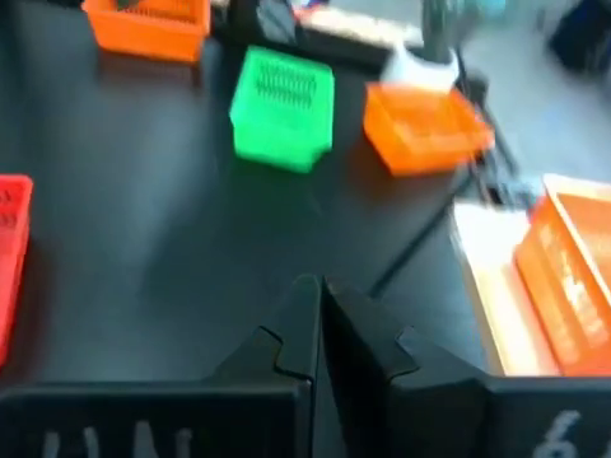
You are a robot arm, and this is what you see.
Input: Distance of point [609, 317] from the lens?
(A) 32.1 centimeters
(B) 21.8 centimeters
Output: (B)
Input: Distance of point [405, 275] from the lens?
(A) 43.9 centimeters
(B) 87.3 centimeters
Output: (A)
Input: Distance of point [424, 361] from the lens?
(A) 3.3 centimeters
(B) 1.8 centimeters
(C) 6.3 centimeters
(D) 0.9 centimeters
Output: (C)
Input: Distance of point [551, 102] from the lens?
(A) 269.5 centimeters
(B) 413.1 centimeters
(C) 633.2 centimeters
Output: (A)
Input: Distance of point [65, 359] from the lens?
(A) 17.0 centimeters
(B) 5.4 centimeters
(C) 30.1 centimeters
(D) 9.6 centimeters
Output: (C)
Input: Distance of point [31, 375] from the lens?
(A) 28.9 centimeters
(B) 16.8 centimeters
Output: (A)
